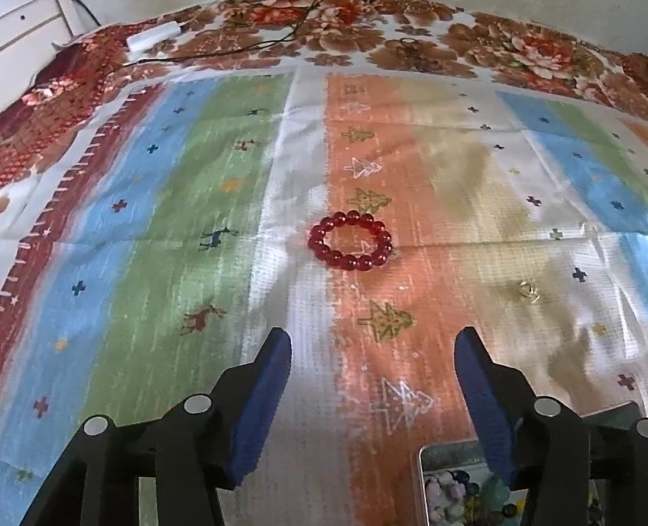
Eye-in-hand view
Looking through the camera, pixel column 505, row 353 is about 246 millimeters away.
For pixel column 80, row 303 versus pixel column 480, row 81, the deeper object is pixel column 480, row 81.
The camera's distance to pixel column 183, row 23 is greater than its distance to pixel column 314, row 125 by 292 millimeters.
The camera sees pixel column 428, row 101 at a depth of 518 millimeters.
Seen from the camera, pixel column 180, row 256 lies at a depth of 309 millimeters.
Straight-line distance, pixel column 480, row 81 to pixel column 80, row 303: 735 millimeters.
